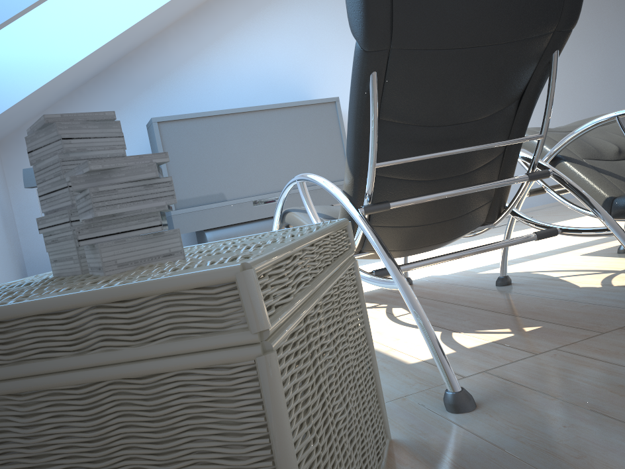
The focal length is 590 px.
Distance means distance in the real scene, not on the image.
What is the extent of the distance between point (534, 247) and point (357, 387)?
3.05m

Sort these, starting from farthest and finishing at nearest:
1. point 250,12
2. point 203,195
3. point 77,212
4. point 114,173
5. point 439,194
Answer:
point 250,12 > point 203,195 > point 439,194 > point 77,212 > point 114,173

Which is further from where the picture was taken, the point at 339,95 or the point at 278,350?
the point at 339,95

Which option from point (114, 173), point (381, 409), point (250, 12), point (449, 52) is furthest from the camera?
point (250, 12)

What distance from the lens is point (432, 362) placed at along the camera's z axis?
5.95ft

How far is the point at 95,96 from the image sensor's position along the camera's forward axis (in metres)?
5.07

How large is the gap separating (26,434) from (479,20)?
1.50 m

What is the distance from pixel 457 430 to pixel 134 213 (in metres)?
0.85

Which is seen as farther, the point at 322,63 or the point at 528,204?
the point at 528,204

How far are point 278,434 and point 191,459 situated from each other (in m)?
0.11

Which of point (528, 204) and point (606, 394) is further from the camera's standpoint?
point (528, 204)

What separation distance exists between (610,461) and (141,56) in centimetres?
502

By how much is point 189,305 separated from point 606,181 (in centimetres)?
203

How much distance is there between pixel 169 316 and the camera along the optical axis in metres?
0.61

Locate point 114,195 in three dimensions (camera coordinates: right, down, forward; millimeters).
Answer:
(-305, -59, 906)

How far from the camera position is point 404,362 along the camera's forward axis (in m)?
1.87

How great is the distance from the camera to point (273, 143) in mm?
5101

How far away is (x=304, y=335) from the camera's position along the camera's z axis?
771 millimetres

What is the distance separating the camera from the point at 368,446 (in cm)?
106

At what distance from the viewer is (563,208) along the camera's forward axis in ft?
19.9

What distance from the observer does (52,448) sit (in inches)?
25.6

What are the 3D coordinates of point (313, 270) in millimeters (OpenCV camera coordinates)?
(2, 54, 884)

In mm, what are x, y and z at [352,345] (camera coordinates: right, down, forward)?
(77, 212, 1119)
